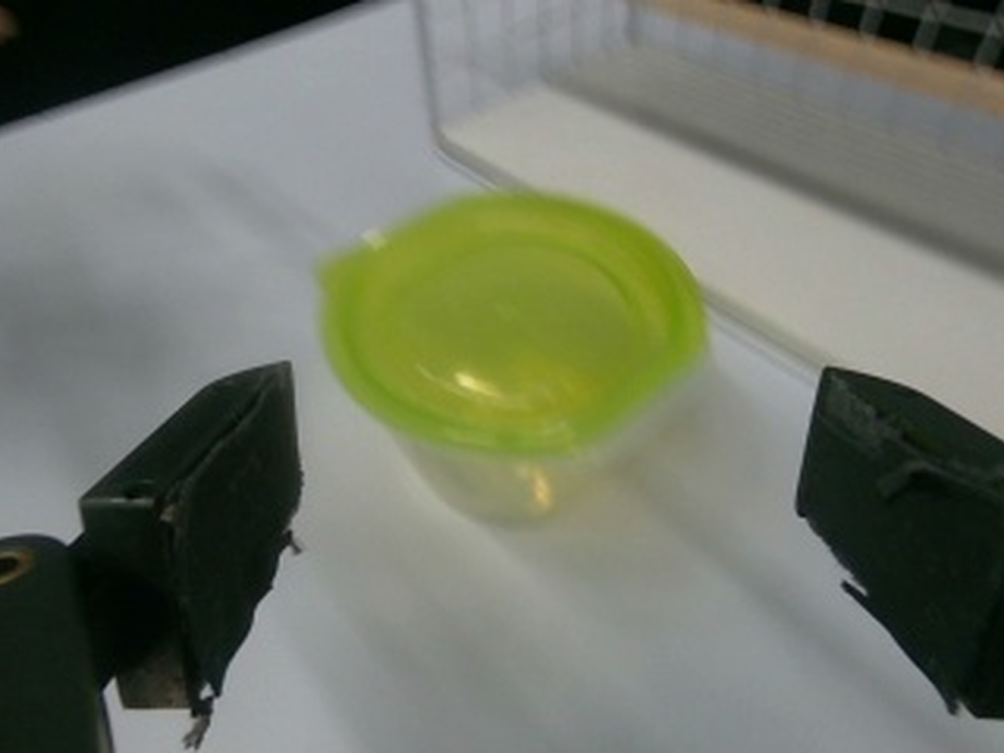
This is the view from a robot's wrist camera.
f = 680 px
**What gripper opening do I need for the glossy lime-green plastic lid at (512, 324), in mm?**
around 103 millimetres

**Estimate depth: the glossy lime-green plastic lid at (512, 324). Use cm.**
around 19.5 centimetres

